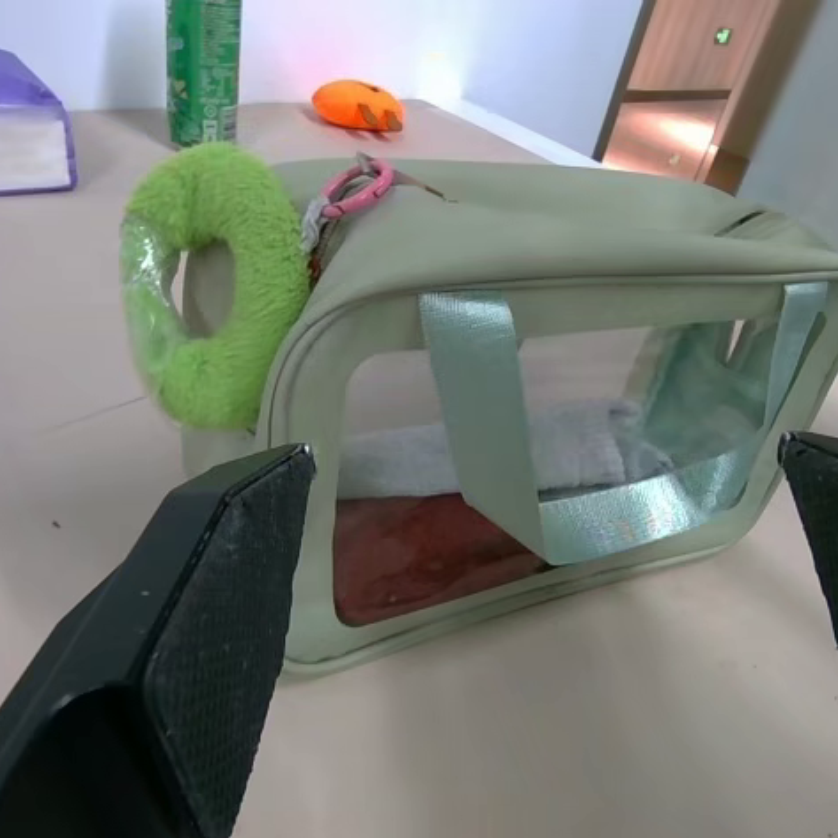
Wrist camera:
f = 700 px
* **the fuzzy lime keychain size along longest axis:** 7.1 centimeters
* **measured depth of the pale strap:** 17.9 centimeters
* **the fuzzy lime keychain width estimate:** 4.8 centimeters
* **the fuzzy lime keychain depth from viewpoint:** 17.1 centimeters
